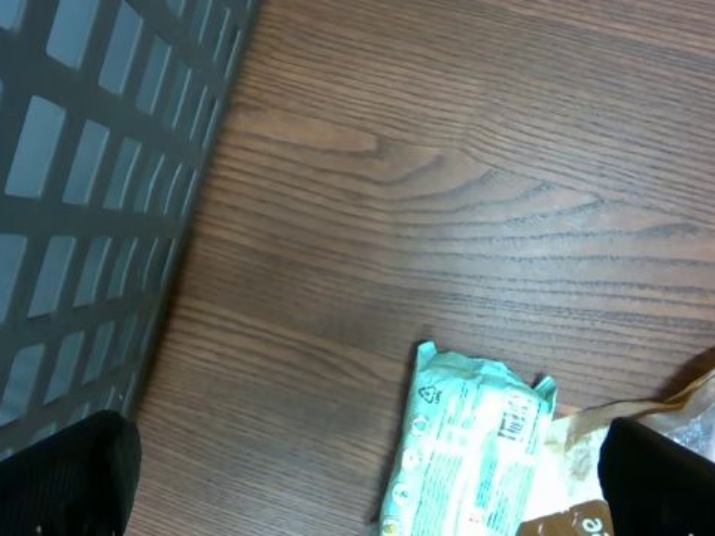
By my estimate, pixel (687,383) is 27cm from the camera.
From the viewpoint of this photo, pixel (70,353) is 18cm away.
The straight-line distance between pixel (195,295) and pixel (303,100) is 13cm.
The distance from the camera to pixel (72,51) comes out to 13cm.
